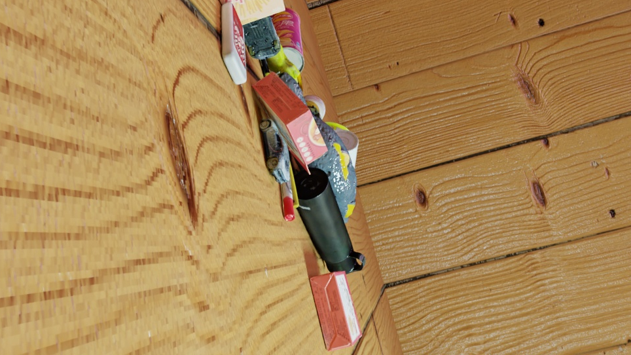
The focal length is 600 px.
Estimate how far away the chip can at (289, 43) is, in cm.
124.3
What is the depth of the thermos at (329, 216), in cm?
105.6
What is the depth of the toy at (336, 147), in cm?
109.4
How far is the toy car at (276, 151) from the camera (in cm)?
88.8
